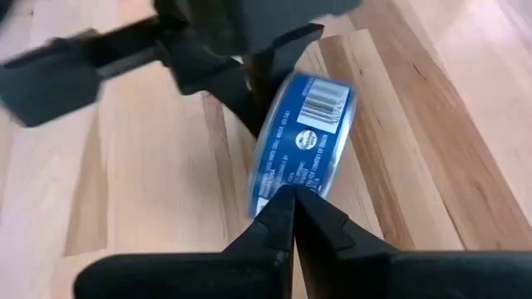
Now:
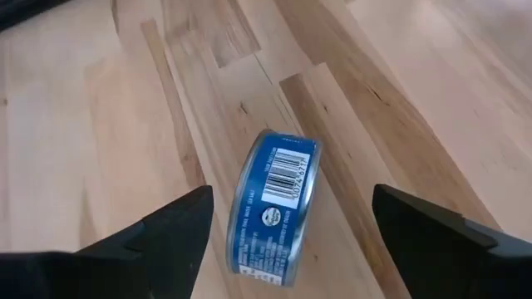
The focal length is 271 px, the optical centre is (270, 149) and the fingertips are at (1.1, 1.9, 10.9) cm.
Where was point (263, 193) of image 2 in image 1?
[299, 114]
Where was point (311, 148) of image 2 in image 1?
[349, 86]
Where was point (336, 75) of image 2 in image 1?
[377, 42]
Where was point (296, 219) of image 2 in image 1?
[332, 145]
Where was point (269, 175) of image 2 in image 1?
[307, 99]
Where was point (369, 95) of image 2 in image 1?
[408, 68]
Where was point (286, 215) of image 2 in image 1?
[322, 139]
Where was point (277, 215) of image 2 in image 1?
[312, 139]
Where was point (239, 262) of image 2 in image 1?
[260, 193]
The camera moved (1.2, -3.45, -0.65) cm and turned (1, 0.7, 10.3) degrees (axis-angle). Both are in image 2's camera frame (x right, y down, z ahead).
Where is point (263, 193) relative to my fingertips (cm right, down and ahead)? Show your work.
Match in image 1: (299, 114)
Lens distortion: small
Without the rotation = (299, 114) rotated by (-1, -0.7, -10.3) degrees = (289, 115)
Disparity in y = 115 - 193 = -78 px
Pixels from centre = 115 - 149 = -34 px
Depth = (focal length * move down - pixels from centre * move ahead) / disparity = (271 * (-3.45) - (-34) * (-0.65)) / (-78) = (-934.95 - 22.1) / (-78) = -957.05 / (-78) = 12.3 cm
Right of the camera = (x - centre x) * depth / focal length = (263 - 270) * 12.3 / 271 = -0.3 cm
Down from the camera = (y - centre y) * depth / focal length = (193 - 149) * 12.3 / 271 = 2.0 cm
Offset = (right, down, depth) - fingertips = (-0.3, 2.0, 12.3) - (1.1, 1.9, 10.9) = (-1.4, 0.1, 1.4) cm
Between the fingers? maybe
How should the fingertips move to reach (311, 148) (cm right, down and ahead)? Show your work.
Match in image 1: (349, 86)
Lens distortion: small
Without the rotation = (349, 86) rotated by (-1, -0.7, -10.3) degrees = (333, 78)
Disparity in y = 78 - 148 = -70 px
Pixels from centre = 78 - 149 = -71 px
Depth = (focal length * move down - pixels from centre * move ahead) / disparity = (271 * (-3.45) - (-71) * (-0.65)) / (-70) = (-934.95 - 46.15) / (-70) = -981.1 / (-70) = 14.0 cm
Right of the camera = (x - centre x) * depth / focal length = (311 - 270) * 14.0 / 271 = 2.1 cm
Down from the camera = (y - centre y) * depth / focal length = (148 - 149) * 14.0 / 271 = -0.1 cm
Offset = (right, down, depth) - fingertips = (2.1, -0.1, 14.0) - (1.1, 1.9, 10.9) = (1.0, -2.0, 3.1) cm
Between the fingers? no
